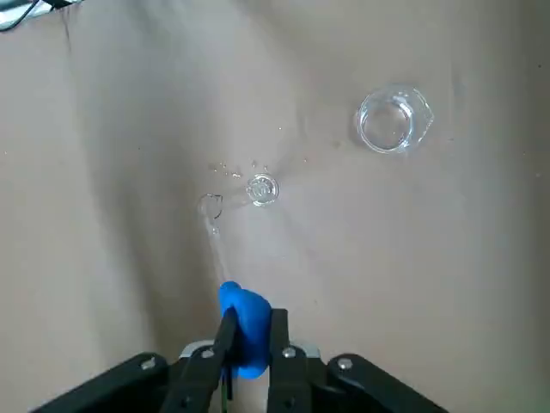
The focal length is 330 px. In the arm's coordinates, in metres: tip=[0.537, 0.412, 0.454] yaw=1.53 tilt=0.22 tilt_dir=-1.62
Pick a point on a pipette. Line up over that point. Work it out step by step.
Pipette: at (242, 314)
Spot straight below the gripper: (257, 324)
Offset right in the image ≈ -0.002 m
Offset up in the image ≈ 0.011 m
Image right, in the arm's axes = (cos(yaw), sin(yaw)) = (cos(1.53), sin(1.53)) = (0.041, 0.999)
Image up, in the arm's axes = (-sin(yaw), cos(yaw)) = (-0.999, 0.041)
Move = offset right × image right + offset up × image up = -0.002 × (0.041, 0.999) + 0.011 × (-0.999, 0.041) = (-0.011, -0.002) m
Target = tip + move = (0.537, 0.412) + (-0.011, -0.002) = (0.526, 0.410) m
Length of the move = √((-0.011)² + (-0.002)²) = 0.011 m
Lined up before the move (within 0.02 m)? 0.011 < 0.02, so yes
